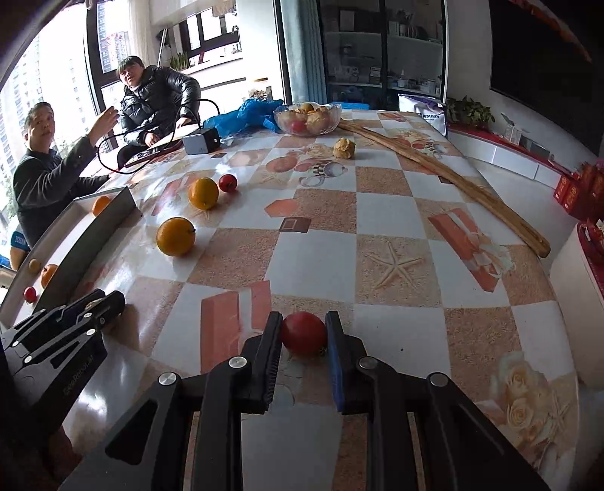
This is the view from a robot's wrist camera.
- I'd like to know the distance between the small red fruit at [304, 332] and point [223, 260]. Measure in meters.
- Approximately 0.105m
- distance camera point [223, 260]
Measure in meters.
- Approximately 0.180m
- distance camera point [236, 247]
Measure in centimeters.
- Approximately 18.9cm
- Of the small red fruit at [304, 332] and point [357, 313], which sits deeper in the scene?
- Point [357, 313]
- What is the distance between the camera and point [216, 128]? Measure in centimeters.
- Approximately 38.2cm
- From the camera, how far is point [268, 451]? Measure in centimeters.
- Approximately 8.7cm
